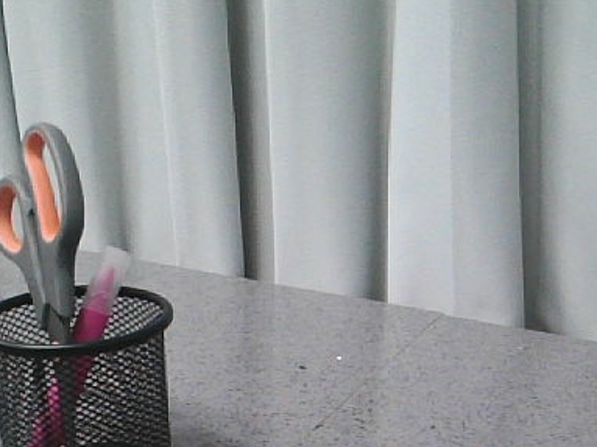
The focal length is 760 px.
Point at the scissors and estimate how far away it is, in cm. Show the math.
Position in the image: (42, 253)
Edges: (37, 123), (37, 315)
Size in pixels = 315 − 123 = 192 px
Real size ≈ 9.6 cm
Depth = focal length × real size / size in pixels = 760 × 9.6 / 192 = 38.0 cm
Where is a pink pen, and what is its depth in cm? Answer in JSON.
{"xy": [45, 444], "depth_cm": 34.5}
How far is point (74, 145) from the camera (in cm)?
79.2
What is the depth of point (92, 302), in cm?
38.8
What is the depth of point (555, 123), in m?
0.634
